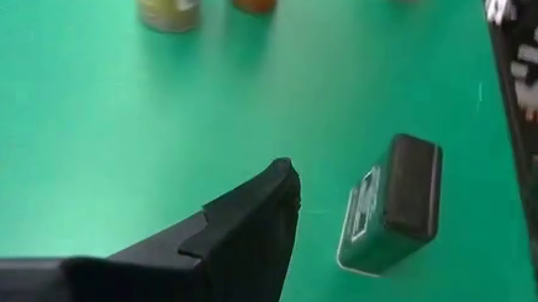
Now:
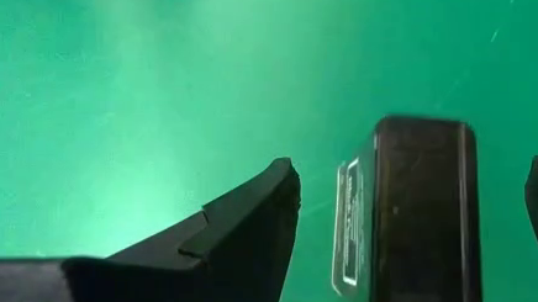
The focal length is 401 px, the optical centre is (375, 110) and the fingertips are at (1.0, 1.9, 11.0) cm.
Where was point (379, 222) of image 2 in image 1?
[389, 184]
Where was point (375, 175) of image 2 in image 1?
[389, 165]
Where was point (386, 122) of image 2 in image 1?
[398, 138]
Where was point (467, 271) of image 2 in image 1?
[430, 214]
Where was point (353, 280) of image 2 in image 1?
[363, 230]
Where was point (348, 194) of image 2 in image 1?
[362, 194]
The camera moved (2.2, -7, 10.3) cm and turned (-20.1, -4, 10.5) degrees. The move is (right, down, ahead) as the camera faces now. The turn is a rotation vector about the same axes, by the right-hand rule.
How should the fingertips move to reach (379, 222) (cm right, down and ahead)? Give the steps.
Match in image 1: (389, 184)
Lens distortion: small
Corrected for the turn = (389, 184) rotated by (20.1, 4, -10.5) degrees = (418, 36)
Disparity in y = 36 - 222 = -186 px
Pixels from centre = 36 - 110 = -74 px
Depth = (focal length * move down - pixels from centre * move ahead) / disparity = (401 * (-7) - (-74) * 10.3) / (-186) = (-2807 - (-762.2)) / (-186) = -2044.8 / (-186) = 11.0 cm
Right of the camera = (x - centre x) * depth / focal length = (379 - 375) * 11.0 / 401 = 0.1 cm
Down from the camera = (y - centre y) * depth / focal length = (222 - 110) * 11.0 / 401 = 3.1 cm
From the fingertips = (right, down, depth) - fingertips = (0.1, 3.1, 11.0) - (1.0, 1.9, 11.0) = (-0.9, 1.2, 0.0) cm
Between the fingers? maybe
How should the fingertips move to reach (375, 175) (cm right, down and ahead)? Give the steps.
Match in image 1: (389, 165)
Lens distortion: small
Corrected for the turn = (389, 165) rotated by (20.1, 4, -10.5) degrees = (415, 17)
Disparity in y = 17 - 175 = -158 px
Pixels from centre = 17 - 110 = -93 px
Depth = (focal length * move down - pixels from centre * move ahead) / disparity = (401 * (-7) - (-93) * 10.3) / (-158) = (-2807 - (-957.9)) / (-158) = -1849.1 / (-158) = 11.7 cm
Right of the camera = (x - centre x) * depth / focal length = (375 - 375) * 11.7 / 401 = 0.0 cm
Down from the camera = (y - centre y) * depth / focal length = (175 - 110) * 11.7 / 401 = 1.9 cm
From the fingertips = (right, down, depth) - fingertips = (0.0, 1.9, 11.7) - (1.0, 1.9, 11.0) = (-1.0, 0.0, 0.7) cm
Between the fingers? maybe
